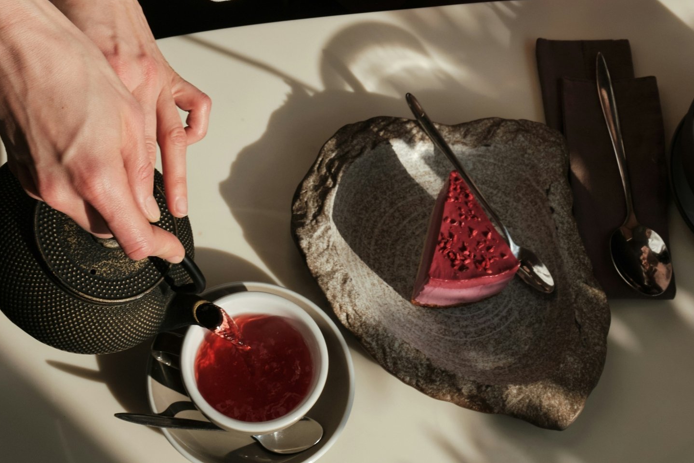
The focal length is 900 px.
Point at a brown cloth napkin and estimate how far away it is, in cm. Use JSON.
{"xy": [597, 147], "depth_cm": 71.8}
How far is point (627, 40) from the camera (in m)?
0.766
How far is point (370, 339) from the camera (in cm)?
62.5
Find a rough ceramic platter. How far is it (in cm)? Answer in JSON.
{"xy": [388, 248], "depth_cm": 67.1}
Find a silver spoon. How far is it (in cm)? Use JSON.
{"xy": [631, 236], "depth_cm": 68.5}
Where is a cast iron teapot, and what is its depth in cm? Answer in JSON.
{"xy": [81, 274], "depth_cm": 51.8}
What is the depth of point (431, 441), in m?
0.629
